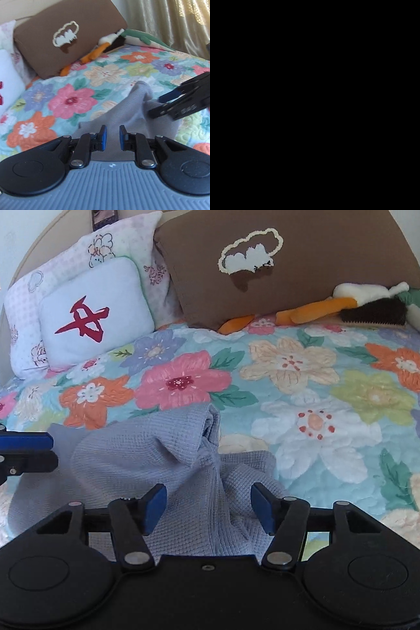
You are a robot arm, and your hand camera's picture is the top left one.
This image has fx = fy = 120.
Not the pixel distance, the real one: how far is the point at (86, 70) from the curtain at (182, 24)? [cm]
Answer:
80 centimetres.
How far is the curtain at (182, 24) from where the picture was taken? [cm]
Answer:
60 centimetres.
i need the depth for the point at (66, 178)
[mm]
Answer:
50 millimetres.
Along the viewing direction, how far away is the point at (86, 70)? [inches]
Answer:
20 inches.
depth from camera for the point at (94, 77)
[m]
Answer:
0.48 metres.
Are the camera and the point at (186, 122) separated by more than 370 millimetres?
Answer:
No.
